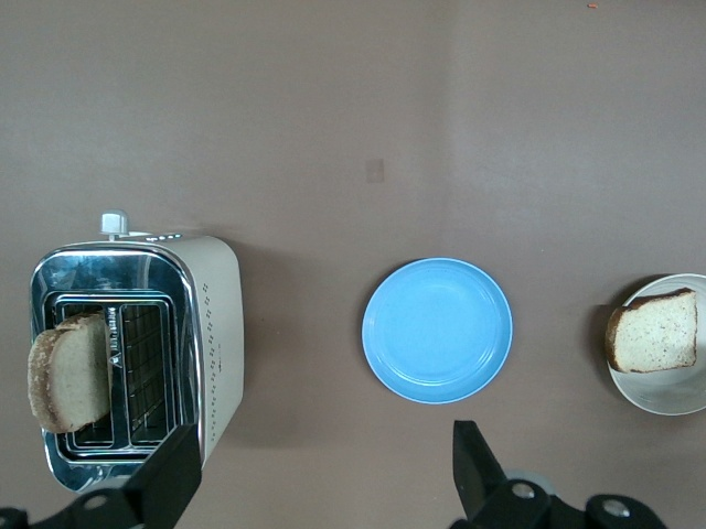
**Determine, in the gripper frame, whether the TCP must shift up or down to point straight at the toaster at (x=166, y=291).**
up

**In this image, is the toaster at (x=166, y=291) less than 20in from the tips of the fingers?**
yes

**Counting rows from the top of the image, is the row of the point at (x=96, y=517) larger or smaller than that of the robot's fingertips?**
larger

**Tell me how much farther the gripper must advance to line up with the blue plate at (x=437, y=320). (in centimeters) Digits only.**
40.9

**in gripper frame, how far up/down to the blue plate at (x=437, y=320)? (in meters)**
0.042 down

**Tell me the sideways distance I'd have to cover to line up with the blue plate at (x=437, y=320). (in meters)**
0.118 to the right

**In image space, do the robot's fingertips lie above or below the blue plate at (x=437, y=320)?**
below

